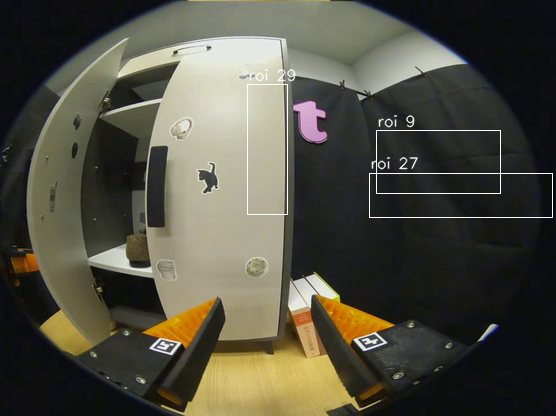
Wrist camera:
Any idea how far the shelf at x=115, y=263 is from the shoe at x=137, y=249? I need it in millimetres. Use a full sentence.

The actual distance between the shelf at x=115, y=263 and the shoe at x=137, y=249 is close to 98 mm.

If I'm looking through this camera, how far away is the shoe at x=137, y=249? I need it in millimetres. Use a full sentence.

The shoe at x=137, y=249 appears at a camera distance of 337 mm.

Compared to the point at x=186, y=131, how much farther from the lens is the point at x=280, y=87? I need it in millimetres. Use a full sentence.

Measured from the camera, the point at x=280, y=87 sits behind the point at x=186, y=131 by 44 mm.

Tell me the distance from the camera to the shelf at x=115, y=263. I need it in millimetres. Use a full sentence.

The scene depth at the shelf at x=115, y=263 is 312 mm.

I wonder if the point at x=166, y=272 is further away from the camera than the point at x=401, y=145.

No

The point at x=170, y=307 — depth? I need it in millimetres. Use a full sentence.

Along the camera's viewing axis, the point at x=170, y=307 is 288 mm out.

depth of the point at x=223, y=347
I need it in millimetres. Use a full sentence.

The distance between the camera and the point at x=223, y=347 comes out to 413 mm.

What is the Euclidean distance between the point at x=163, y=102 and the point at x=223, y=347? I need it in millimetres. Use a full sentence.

The Euclidean distance from the point at x=163, y=102 to the point at x=223, y=347 measures 788 mm.

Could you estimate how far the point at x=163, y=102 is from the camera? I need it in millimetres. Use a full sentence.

The range from the camera to the point at x=163, y=102 is 266 mm.

